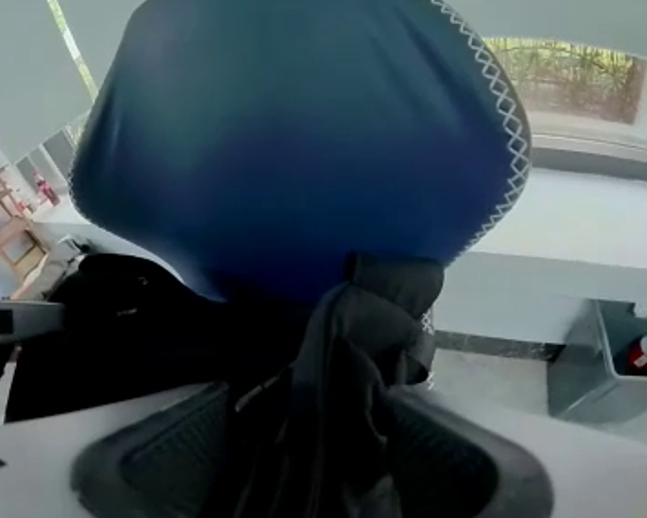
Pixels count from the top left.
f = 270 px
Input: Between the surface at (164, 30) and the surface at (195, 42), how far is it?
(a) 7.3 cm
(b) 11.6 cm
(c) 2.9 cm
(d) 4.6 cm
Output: d
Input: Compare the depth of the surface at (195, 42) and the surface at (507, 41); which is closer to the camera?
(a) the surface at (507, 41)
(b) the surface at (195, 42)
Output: b
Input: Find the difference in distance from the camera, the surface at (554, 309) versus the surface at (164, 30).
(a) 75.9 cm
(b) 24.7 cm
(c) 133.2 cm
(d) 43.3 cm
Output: b
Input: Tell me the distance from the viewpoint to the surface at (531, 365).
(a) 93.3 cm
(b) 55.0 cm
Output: b
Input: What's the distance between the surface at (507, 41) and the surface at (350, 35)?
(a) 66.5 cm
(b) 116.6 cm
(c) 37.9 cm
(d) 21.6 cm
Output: c
